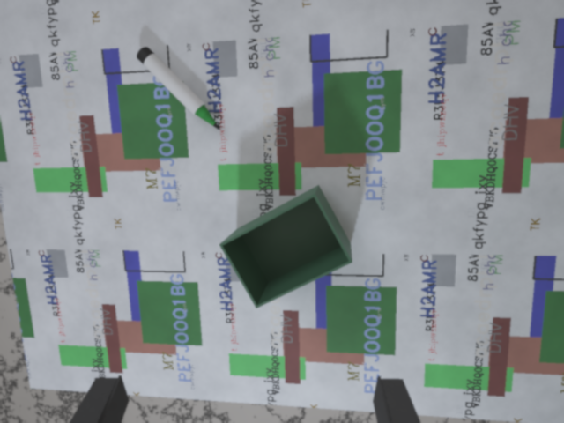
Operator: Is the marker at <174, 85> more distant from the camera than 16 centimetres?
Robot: Yes.
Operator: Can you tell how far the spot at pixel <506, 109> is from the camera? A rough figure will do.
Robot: ~36 centimetres.
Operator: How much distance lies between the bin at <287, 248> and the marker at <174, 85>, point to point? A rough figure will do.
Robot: ~20 centimetres.
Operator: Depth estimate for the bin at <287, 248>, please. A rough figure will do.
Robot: ~41 centimetres.
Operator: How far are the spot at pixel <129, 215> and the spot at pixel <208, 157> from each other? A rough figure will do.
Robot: ~11 centimetres.
